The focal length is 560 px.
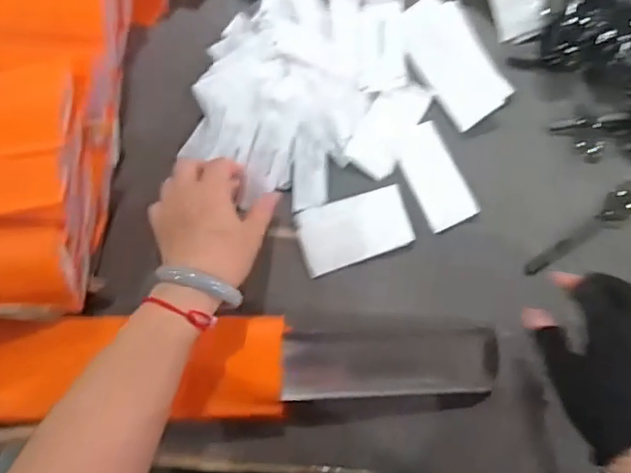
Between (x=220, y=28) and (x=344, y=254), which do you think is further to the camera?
(x=220, y=28)

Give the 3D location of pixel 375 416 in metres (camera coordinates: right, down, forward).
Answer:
(0.053, 0.155, 0.479)

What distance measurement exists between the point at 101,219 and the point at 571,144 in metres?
0.427

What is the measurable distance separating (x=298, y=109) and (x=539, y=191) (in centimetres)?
22.9

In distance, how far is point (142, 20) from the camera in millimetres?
573

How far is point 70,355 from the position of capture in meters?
0.500

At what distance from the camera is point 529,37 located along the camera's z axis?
1.671 feet

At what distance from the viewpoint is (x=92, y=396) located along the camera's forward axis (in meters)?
0.371

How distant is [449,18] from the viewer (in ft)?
1.704

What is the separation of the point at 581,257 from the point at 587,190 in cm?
5.9

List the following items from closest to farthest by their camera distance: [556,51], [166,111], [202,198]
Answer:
[202,198] → [556,51] → [166,111]

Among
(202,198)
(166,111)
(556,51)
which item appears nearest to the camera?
(202,198)

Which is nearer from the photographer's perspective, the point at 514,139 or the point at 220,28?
the point at 514,139

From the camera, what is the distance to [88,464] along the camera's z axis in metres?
0.354

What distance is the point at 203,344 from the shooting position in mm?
461

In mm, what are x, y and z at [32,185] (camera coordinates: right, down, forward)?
(-246, -45, 507)

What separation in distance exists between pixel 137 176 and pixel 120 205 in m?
0.031

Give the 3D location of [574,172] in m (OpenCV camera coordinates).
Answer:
(0.233, -0.058, 0.483)

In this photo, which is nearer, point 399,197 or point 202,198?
point 202,198

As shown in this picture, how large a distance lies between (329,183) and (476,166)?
135 mm

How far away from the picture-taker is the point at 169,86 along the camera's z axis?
54.4cm

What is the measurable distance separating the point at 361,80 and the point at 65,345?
351 millimetres

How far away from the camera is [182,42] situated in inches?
21.30
